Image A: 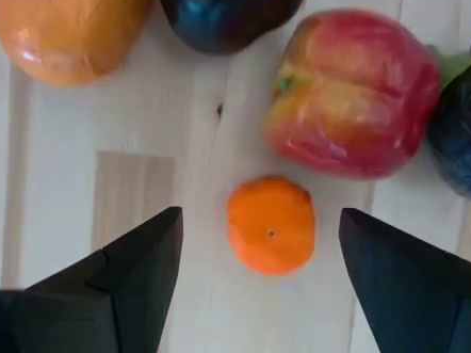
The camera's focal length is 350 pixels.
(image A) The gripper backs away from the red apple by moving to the left.
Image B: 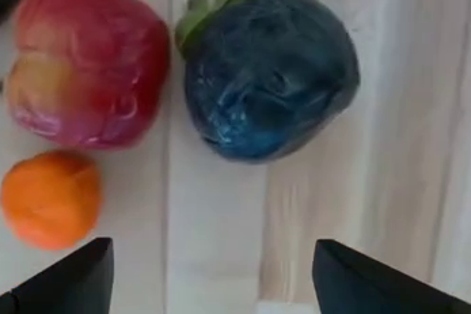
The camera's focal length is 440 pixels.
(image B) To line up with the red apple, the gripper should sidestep left.
